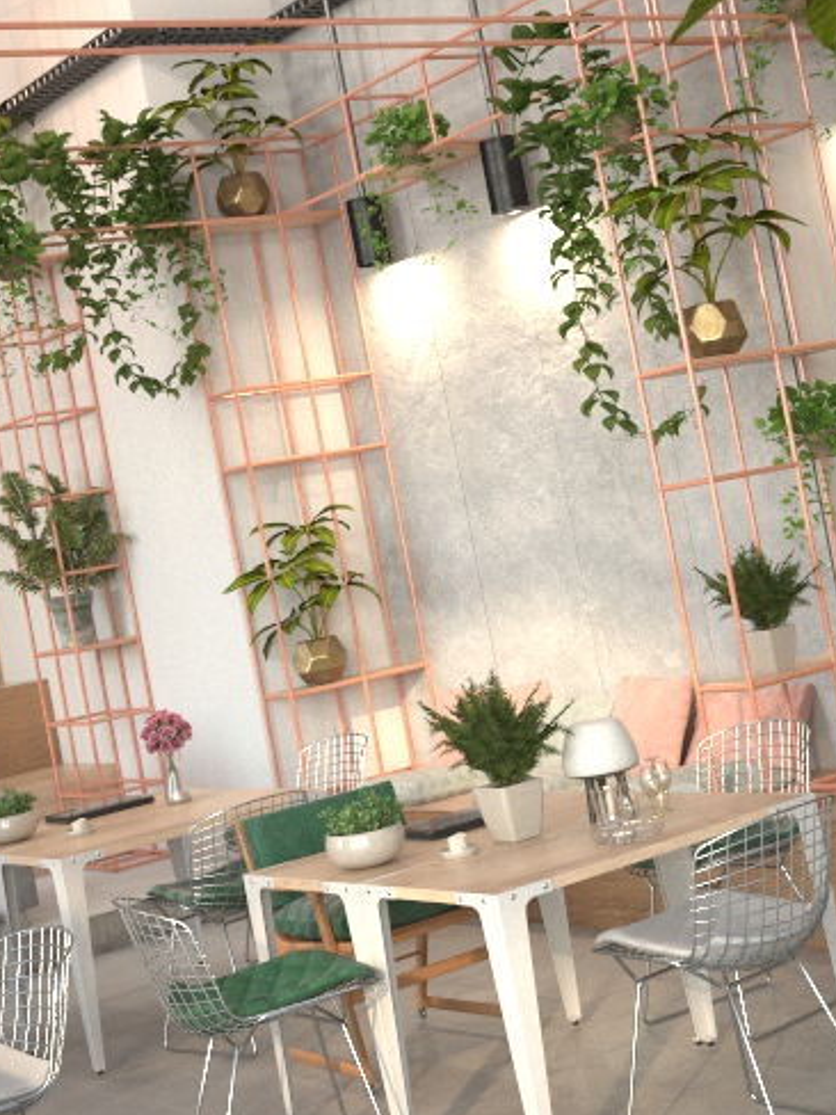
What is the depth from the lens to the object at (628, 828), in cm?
584.3
